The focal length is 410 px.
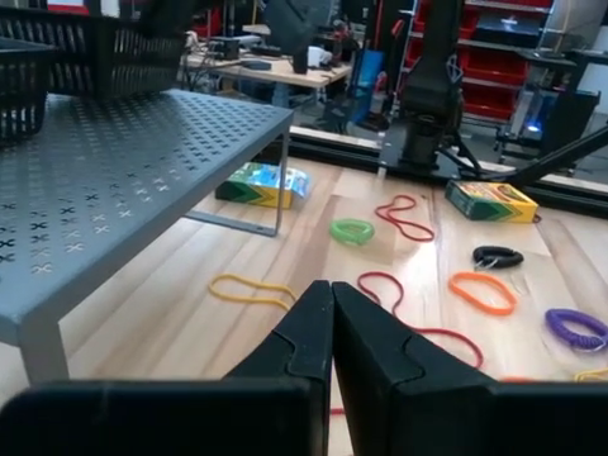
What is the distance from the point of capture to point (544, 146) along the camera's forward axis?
3511mm

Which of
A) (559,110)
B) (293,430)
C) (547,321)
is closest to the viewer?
(293,430)

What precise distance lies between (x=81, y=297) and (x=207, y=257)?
0.256 meters

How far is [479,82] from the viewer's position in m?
3.620

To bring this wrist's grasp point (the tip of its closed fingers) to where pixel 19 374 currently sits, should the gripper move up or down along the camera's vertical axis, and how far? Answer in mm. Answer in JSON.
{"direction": "down", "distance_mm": 75}

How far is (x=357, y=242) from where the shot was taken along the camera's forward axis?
0.458 m

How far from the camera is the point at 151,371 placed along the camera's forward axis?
0.273 metres

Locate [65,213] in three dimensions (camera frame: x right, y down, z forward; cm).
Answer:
(-10.4, -0.6, 17.6)

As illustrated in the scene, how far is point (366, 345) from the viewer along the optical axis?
0.071m

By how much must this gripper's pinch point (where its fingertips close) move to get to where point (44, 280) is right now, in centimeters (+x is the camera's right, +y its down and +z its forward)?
(-9.5, -0.2, 2.5)

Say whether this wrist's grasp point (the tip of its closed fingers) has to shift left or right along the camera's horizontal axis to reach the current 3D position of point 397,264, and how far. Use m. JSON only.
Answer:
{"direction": "right", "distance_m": 0.090}

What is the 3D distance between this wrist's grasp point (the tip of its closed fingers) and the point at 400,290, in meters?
0.297

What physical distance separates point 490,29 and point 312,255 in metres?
3.907

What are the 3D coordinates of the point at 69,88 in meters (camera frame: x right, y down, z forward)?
(-0.199, -0.118, 0.341)

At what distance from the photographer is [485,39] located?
11.828 feet

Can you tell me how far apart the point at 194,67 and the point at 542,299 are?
72.23 inches

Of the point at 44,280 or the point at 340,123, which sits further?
the point at 340,123

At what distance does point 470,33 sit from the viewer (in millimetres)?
3651

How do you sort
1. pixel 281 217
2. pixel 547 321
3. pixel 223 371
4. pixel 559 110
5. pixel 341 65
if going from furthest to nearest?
pixel 559 110
pixel 341 65
pixel 281 217
pixel 547 321
pixel 223 371

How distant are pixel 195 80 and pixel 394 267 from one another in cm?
177.5

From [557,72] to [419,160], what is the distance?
3487 millimetres

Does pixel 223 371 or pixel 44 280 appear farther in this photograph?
pixel 223 371

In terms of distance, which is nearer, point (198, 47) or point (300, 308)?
point (300, 308)

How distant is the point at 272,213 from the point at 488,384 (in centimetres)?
46.5

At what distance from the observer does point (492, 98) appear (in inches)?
143.41

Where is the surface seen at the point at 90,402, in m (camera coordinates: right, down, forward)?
(-0.018, 0.015, 0.034)

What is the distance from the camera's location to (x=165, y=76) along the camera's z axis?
0.379 m
